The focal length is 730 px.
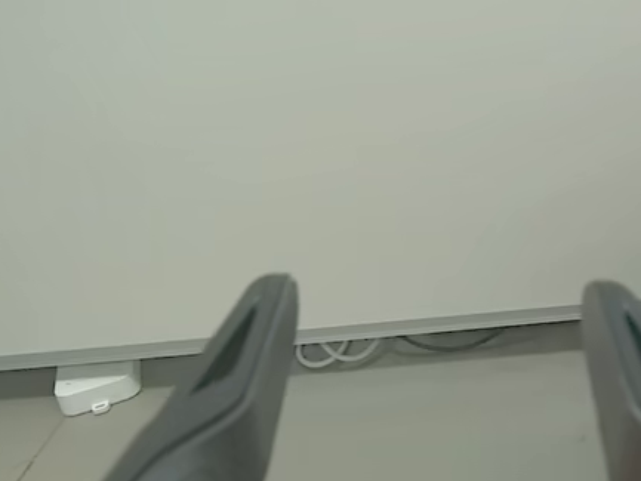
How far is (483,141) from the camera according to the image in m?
0.679

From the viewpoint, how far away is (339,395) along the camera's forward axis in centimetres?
83.6

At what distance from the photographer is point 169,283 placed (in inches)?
32.16

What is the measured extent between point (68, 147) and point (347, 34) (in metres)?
0.297

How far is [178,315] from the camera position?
83.9cm

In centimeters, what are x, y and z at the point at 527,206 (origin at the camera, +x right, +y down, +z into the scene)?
(20.7, -3.5, 70.5)

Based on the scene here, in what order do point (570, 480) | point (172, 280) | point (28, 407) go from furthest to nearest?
point (28, 407), point (172, 280), point (570, 480)

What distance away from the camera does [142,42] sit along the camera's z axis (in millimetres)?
686

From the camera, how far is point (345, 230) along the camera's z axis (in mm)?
751

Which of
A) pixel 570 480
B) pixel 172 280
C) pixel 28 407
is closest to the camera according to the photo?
pixel 570 480

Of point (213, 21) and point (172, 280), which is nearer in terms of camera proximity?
point (213, 21)

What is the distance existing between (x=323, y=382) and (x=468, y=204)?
289 mm

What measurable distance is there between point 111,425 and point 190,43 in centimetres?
45.5

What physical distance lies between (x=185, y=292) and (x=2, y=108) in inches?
9.79

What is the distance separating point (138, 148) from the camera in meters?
0.740

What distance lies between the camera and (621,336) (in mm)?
85

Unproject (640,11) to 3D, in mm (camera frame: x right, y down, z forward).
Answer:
(276, -201, 596)

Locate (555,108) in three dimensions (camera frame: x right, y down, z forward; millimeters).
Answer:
(218, -124, 652)

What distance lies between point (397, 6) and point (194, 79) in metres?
0.199

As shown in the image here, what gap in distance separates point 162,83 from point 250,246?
183mm

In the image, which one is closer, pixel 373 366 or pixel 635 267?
pixel 635 267

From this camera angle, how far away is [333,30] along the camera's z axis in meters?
0.651

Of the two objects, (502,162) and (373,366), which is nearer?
(502,162)
